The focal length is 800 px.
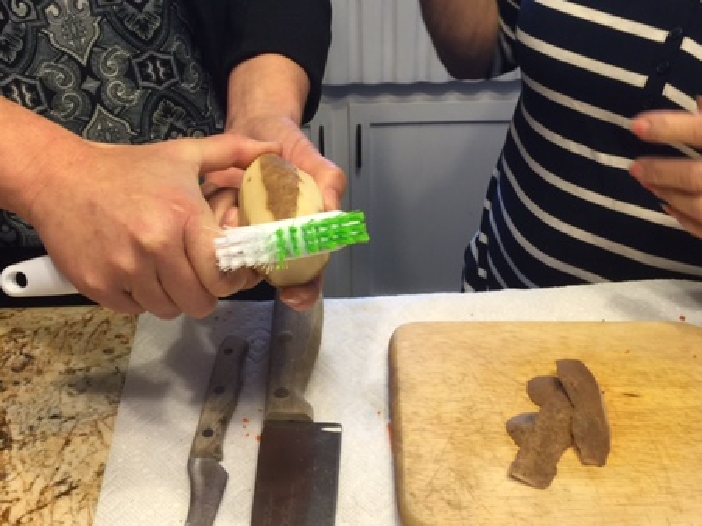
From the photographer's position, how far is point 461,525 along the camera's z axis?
687 millimetres

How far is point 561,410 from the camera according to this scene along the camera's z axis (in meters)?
0.77

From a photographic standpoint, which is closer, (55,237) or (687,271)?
(55,237)

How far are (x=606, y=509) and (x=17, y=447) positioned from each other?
55 centimetres

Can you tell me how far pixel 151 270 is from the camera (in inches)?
26.4

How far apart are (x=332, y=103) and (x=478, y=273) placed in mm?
580

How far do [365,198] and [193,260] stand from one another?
1156 millimetres

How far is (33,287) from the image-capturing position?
2.38 feet

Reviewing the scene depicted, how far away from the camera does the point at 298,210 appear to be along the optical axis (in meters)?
0.68

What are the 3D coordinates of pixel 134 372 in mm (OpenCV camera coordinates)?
(-232, 117, 859)

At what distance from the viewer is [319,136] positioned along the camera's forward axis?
1671 mm

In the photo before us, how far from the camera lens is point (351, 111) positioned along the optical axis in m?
1.64

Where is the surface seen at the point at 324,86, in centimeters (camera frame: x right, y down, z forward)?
(-5, -35, 159)

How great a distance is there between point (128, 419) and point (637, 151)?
2.15 feet

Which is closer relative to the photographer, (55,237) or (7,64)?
(55,237)

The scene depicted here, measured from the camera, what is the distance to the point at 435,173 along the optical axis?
5.83 feet

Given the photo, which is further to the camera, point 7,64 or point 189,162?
point 7,64

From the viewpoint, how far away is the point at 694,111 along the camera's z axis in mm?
908

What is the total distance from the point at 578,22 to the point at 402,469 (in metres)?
0.56

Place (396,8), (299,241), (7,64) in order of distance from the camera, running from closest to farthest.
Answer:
(299,241), (7,64), (396,8)

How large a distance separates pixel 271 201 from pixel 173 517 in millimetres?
298

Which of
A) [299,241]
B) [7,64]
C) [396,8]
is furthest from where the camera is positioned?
[396,8]

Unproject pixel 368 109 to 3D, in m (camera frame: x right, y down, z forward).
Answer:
(0.03, -0.31, 1.64)
